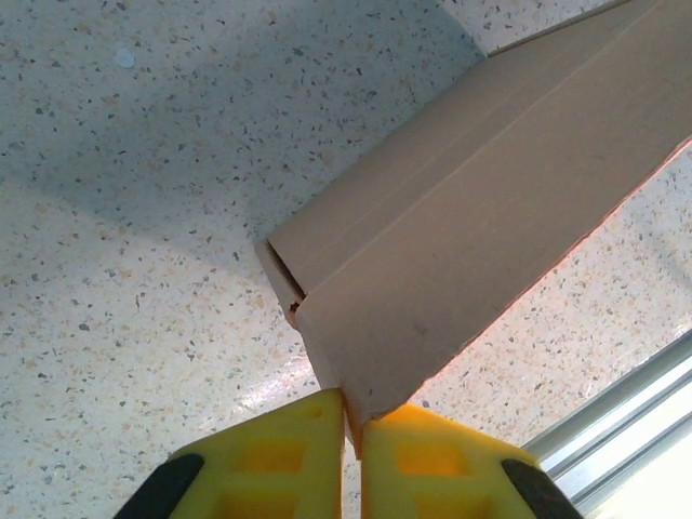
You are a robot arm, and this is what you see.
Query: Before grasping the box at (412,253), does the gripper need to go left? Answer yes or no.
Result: no
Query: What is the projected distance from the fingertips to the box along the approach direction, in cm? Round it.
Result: around 2 cm
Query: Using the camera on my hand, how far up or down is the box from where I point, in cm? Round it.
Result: up by 3 cm
